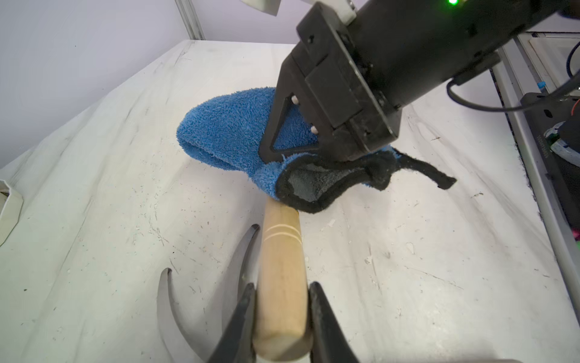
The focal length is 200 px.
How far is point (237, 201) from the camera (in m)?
0.242
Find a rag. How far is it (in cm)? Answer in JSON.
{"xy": [220, 130], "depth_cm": 16.3}
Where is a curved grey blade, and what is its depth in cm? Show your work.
Position in the image: (236, 274)
Edge pixels: (224, 275), (246, 279)
Span in the image = √((246 - 224)² + (279 - 275)²) = 22 px
Real span ≈ 2.1 cm
Depth = focal length × real span / span in the image = 200 × 2.1 / 22 = 19.1 cm
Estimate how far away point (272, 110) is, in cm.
14.5
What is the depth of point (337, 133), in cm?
11.0
